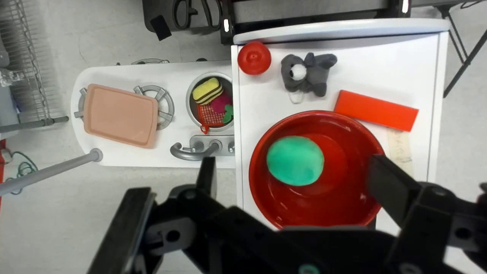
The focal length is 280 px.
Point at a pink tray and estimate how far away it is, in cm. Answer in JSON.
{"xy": [121, 115], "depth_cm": 80.0}
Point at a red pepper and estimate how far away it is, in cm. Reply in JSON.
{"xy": [254, 58], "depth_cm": 32.6}
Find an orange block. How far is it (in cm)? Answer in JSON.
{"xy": [376, 110], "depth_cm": 34.5}
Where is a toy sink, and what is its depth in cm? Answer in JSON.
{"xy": [190, 98], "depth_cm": 78.4}
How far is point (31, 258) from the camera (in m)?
1.583
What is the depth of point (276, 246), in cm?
8.0
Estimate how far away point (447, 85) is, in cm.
106.3
